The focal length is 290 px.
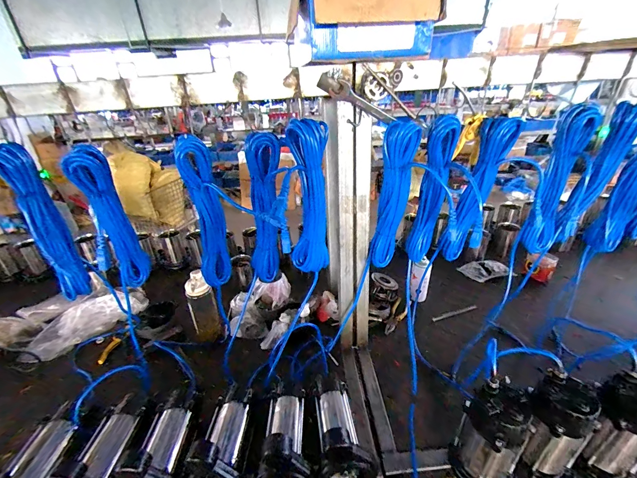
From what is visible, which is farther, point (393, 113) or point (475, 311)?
point (475, 311)

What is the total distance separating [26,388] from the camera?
856 millimetres

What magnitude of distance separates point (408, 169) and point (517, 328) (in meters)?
0.856

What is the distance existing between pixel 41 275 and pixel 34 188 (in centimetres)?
105.8

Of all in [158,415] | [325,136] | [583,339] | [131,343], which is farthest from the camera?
[131,343]

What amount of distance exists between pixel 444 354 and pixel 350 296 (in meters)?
0.416

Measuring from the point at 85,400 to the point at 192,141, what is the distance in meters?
0.651

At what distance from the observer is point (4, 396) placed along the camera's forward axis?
0.824m

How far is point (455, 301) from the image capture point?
3.456 ft

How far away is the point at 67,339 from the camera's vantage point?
3.230 ft

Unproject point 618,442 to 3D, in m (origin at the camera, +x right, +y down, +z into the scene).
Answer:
(0.570, 0.386, 0.560)

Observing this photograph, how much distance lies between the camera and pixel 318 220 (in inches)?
25.30

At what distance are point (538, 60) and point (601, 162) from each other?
0.273m

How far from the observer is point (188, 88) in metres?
0.577

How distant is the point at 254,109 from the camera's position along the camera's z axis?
680mm

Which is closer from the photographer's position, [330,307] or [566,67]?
[566,67]

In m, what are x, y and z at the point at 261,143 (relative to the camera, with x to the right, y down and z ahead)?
(-0.109, -0.181, 0.562)

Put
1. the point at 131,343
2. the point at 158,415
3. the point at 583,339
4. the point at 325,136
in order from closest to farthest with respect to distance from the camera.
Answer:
the point at 325,136 → the point at 158,415 → the point at 583,339 → the point at 131,343

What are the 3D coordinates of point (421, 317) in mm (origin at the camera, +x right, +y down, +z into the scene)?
(361, 275, 1037)

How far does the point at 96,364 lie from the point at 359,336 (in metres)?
0.825

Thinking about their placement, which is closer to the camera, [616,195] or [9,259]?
[616,195]

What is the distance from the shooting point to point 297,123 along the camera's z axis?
0.544 m

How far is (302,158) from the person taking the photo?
0.572m
